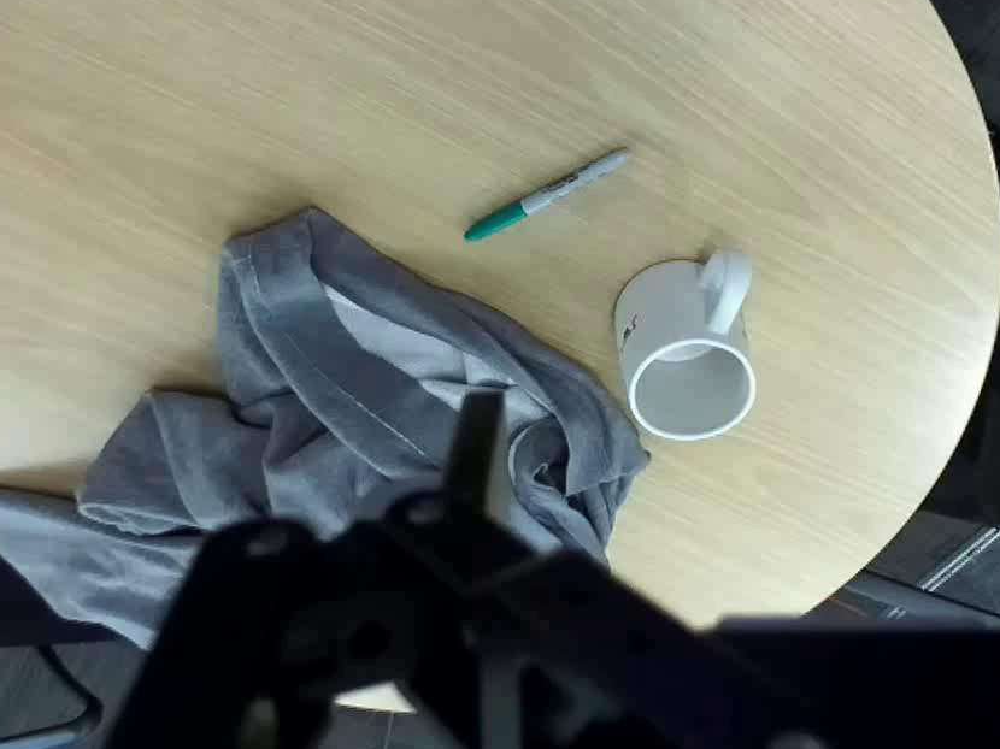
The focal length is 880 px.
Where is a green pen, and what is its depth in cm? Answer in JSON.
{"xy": [609, 163], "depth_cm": 62.5}
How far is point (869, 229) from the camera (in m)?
0.673
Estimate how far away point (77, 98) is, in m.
0.593
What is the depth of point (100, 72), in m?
0.585
